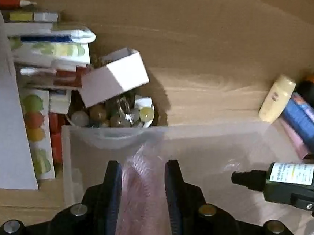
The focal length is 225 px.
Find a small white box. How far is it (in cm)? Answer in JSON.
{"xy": [115, 79], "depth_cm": 22.2}
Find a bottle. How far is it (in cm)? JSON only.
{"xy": [283, 177], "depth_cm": 16.5}
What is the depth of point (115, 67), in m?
0.216
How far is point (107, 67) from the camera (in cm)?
21.4
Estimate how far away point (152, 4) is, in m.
0.252
